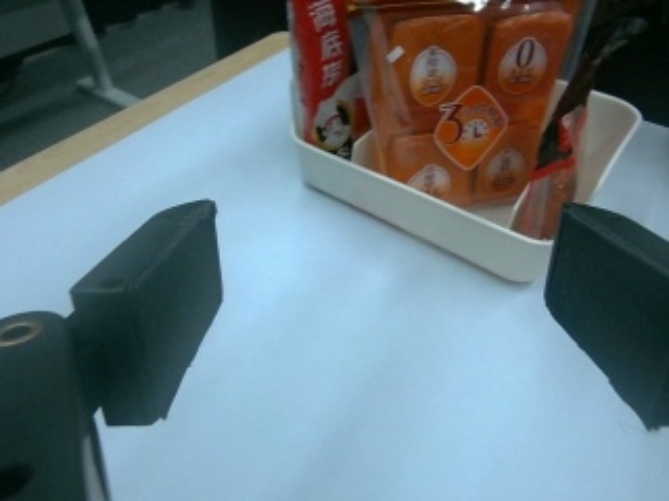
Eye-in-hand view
<question>Of the point at (519, 99) and the point at (128, 113), which lies nearer to the camera?</question>
<answer>the point at (519, 99)</answer>
<question>Range to the point at (479, 163)?</question>
<answer>about 341 millimeters</answer>
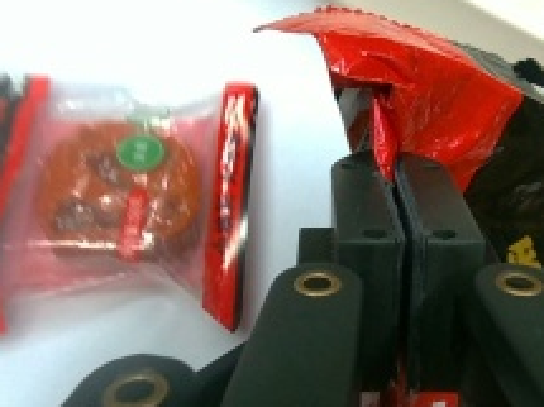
<question>Of the point at (466, 142) and the point at (471, 400), which lies nearer to the camera?</question>
<answer>the point at (471, 400)</answer>
<question>Range to the point at (340, 140)?</question>
<answer>about 241 millimeters</answer>
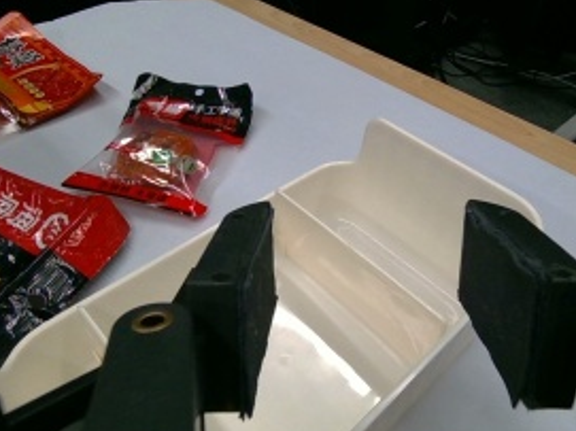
<question>Of the point at (24, 98) and the point at (523, 177), which lies nearer to the camera?</question>
<answer>the point at (523, 177)</answer>
<question>Range to the point at (151, 340)?</question>
<answer>about 65 millimeters</answer>
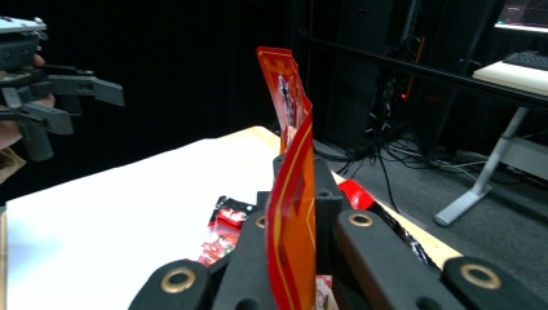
<question>Of the point at (353, 53) and the point at (469, 181), which lies nearer to the camera?</question>
<answer>the point at (353, 53)</answer>
<question>Range to the point at (518, 83)?</question>
<answer>about 911 millimeters</answer>
